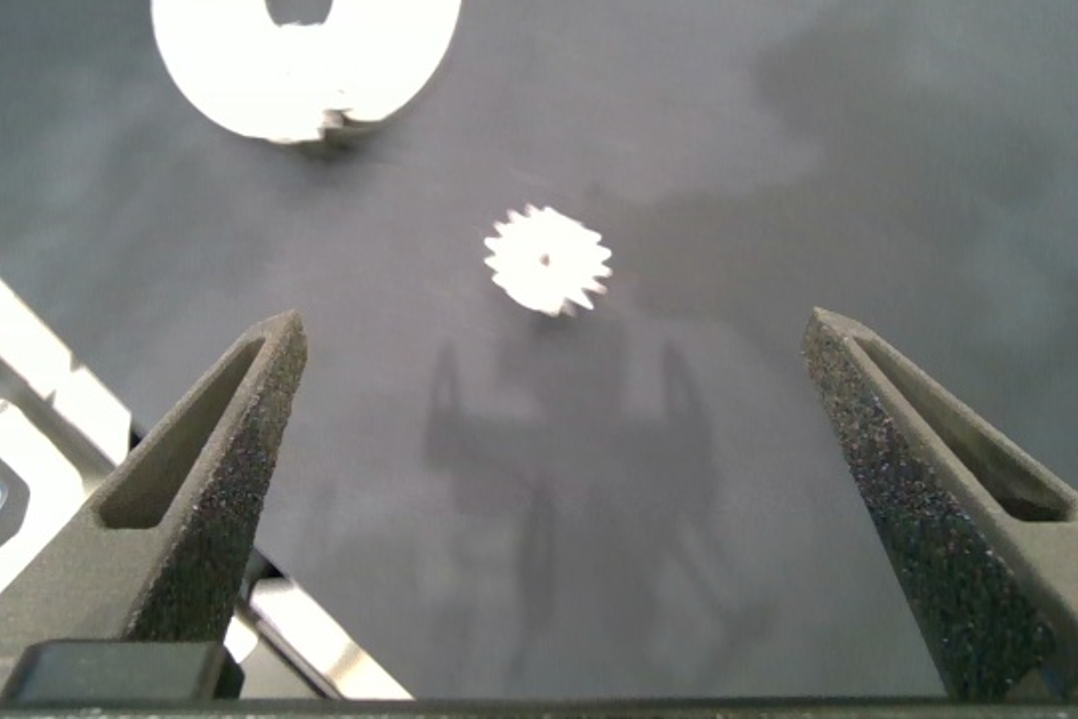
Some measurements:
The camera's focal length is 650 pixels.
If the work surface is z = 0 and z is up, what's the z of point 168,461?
22.2 cm
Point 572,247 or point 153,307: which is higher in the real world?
point 572,247
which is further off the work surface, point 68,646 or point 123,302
point 68,646
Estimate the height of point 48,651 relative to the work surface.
24.9 cm
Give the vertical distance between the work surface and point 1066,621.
23.0 cm
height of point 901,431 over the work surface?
20.2 cm
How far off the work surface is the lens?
30.1 cm
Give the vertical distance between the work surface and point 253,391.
20.7 cm
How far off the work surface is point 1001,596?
22.3 cm
